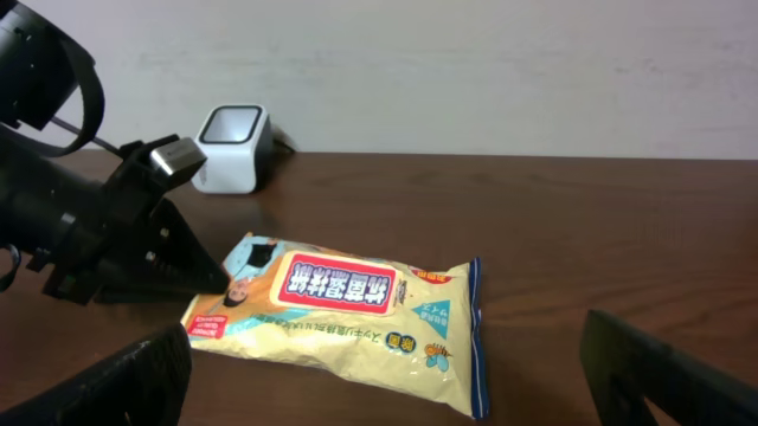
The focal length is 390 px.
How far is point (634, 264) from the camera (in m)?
0.361
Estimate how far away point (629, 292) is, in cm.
32.9
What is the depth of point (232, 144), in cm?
47.8
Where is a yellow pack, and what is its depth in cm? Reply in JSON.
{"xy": [370, 318], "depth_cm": 25.6}
